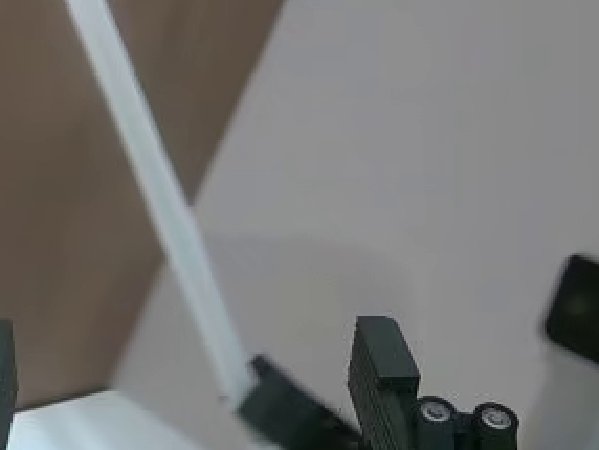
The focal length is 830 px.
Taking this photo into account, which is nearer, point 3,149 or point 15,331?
point 3,149

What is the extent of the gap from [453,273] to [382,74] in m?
0.201

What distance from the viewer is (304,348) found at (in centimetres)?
84.3

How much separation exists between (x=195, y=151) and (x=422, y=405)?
0.685 m

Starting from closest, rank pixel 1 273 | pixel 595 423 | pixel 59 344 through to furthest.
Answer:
1. pixel 595 423
2. pixel 1 273
3. pixel 59 344

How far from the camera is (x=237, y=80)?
0.841 metres

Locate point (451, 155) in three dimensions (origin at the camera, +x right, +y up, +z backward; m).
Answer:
(0.138, 0.065, -0.799)

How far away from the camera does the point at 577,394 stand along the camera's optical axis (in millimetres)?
358

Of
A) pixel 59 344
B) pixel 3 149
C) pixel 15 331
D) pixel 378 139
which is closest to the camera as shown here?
pixel 3 149

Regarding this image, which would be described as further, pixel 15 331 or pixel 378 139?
pixel 378 139

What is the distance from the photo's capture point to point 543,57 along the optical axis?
2.539 feet

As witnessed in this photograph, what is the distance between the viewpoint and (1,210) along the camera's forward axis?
584 millimetres

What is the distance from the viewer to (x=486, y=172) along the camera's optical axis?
2.588 feet

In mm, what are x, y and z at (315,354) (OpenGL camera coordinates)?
(13, -128, -840)

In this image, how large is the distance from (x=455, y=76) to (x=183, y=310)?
364 millimetres

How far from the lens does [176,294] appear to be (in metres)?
0.884

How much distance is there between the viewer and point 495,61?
30.99 inches

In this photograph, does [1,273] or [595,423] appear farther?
[1,273]

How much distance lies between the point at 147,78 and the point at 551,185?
0.367m

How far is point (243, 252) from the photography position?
0.864 metres

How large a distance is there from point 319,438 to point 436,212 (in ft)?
1.850

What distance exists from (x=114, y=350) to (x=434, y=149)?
0.392m

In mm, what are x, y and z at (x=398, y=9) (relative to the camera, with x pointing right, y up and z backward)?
(94, 210, -816)
